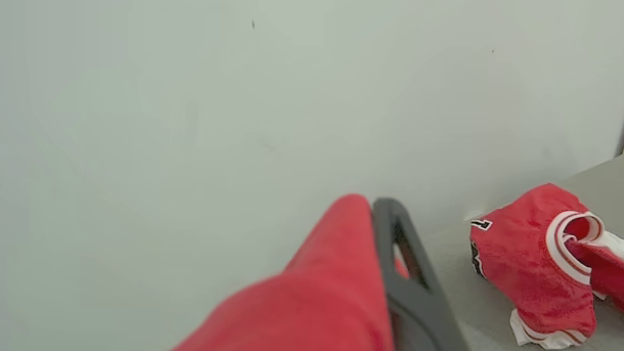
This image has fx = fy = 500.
1. What's the camera depth reading for the spot at (x=64, y=230), in mm? Return JSON.
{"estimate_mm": 592}
2. Give me the range from the camera to the spot at (x=150, y=134). In mm, please. Return JSON.
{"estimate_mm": 618}
3. what depth is the spot at (x=494, y=339) at
In mm, please. Return JSON.
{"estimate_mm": 497}
4. What's the distance from my viewpoint to the spot at (x=499, y=229), in mm? Return JSON.
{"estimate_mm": 498}
5. Depth comparison between the spot at (x=320, y=145) and the spot at (x=547, y=136): which is farther? Return JSON.
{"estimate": "spot at (x=547, y=136)"}
6. Could you estimate how far the spot at (x=503, y=93) is from the camera, in mm? Return JSON.
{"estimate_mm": 1064}
